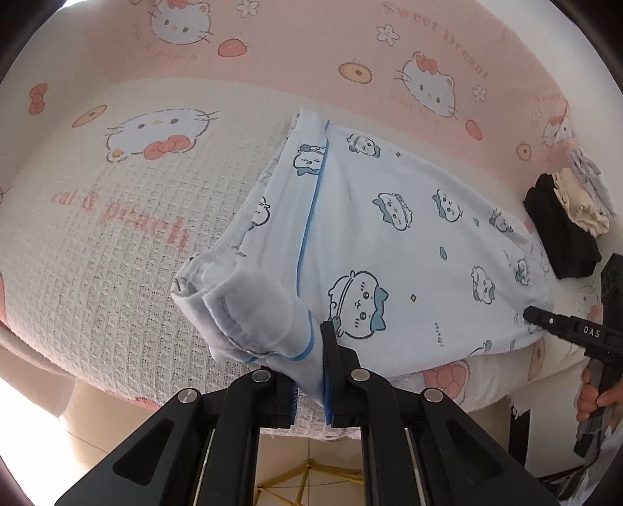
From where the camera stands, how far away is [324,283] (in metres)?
0.167

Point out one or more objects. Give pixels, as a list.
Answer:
- pale blue printed shorts (389, 241)

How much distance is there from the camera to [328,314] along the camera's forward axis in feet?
0.513

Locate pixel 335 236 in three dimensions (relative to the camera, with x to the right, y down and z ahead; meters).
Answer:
(0.020, -0.021, 0.185)

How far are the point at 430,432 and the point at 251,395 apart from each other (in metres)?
0.059

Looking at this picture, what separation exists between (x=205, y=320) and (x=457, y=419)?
0.317 feet

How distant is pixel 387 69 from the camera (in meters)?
0.359

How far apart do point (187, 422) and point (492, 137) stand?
2.500 ft

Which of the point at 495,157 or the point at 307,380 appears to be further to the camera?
the point at 495,157

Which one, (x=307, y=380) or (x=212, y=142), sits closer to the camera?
(x=307, y=380)

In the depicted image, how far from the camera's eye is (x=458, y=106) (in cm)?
41.1

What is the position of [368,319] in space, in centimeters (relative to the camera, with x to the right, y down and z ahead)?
(4.1, 4.0, 16.4)

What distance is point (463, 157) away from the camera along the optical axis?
40.9 centimetres

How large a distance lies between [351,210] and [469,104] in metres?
0.554

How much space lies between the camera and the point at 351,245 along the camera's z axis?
7.37 inches

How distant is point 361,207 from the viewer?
0.683 ft

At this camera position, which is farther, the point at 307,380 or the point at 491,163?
the point at 491,163

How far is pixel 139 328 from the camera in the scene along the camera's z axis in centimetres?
12.9
